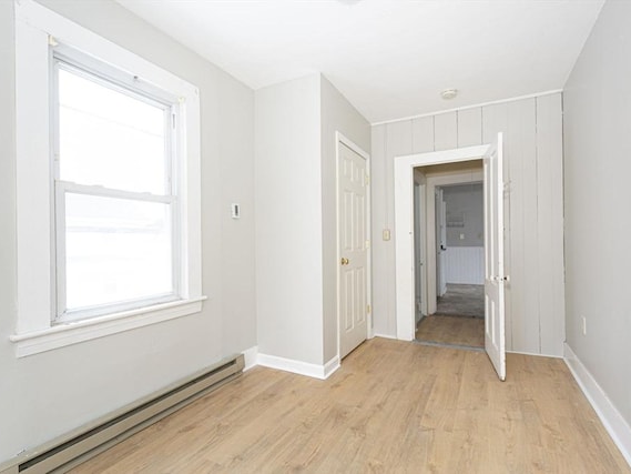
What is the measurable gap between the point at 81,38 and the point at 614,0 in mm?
2981

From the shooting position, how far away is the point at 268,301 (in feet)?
9.95

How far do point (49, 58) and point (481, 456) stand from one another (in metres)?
3.09

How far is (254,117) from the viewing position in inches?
121

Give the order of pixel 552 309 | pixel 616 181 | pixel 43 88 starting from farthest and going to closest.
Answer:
pixel 552 309 > pixel 616 181 > pixel 43 88

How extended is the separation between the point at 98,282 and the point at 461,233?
8.24 meters

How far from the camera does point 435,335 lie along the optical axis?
3.98 metres

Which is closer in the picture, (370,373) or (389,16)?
(389,16)

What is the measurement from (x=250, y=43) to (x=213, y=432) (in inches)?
104

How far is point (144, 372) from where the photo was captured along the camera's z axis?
2081mm

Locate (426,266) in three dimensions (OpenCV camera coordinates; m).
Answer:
(1.72, 0.46, 5.07)

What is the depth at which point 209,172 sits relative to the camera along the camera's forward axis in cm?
257

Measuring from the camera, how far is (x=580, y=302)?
2.62 m

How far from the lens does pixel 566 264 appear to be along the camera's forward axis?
120 inches

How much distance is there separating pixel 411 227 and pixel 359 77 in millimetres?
1767

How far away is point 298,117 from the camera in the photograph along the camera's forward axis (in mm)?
2864

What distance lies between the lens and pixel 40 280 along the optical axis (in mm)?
1595

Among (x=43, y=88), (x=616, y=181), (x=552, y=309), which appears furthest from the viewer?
(x=552, y=309)

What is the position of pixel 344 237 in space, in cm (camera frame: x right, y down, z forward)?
(28, 0, 323)

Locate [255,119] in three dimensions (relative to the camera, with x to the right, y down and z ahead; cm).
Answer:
(-57, -111, 308)

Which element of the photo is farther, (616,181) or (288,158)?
(288,158)

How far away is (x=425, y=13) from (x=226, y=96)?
163 centimetres

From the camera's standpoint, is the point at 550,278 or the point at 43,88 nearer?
the point at 43,88
